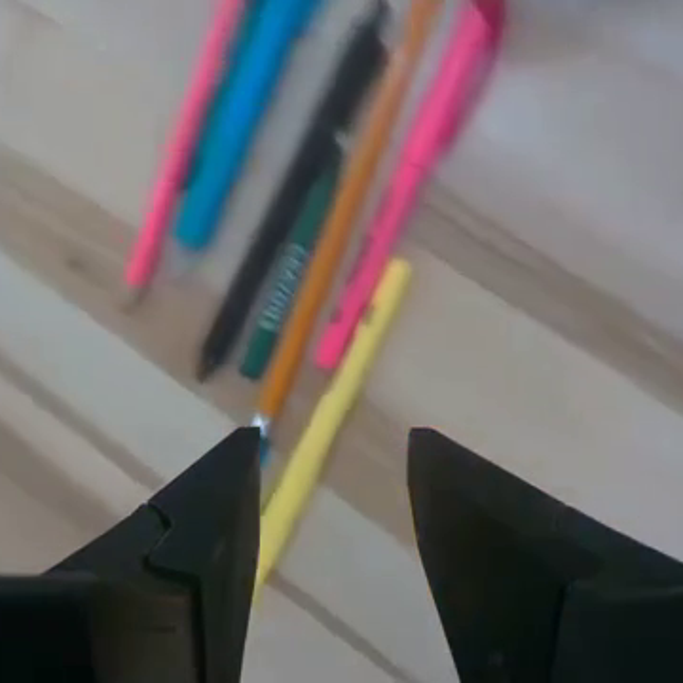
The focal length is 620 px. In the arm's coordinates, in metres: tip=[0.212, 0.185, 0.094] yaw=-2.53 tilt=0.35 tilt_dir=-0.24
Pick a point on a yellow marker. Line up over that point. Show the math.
Yellow marker: at (329, 425)
Where the gripper would land: (382, 368)
Error right in the picture ≈ -0.019 m
Error up in the picture ≈ -0.021 m
Picture right, in the arm's axes = (cos(yaw), sin(yaw)) = (cos(-2.53), sin(-2.53)) = (-0.819, -0.574)
Picture up, in the arm's axes = (-sin(yaw), cos(yaw)) = (0.574, -0.819)
Move = error right · picture right + error up · picture up = -0.019 · (-0.819, -0.574) + (-0.021) · (0.574, -0.819) = (0.004, 0.028) m
Goal = tip + move = (0.212, 0.185) + (0.004, 0.028) = (0.216, 0.213) m
Distance to move = √(0.004² + 0.028²) = 0.028 m
Lined up before the move (within 0.02 m)? 0.028 ≥ 0.02, so no
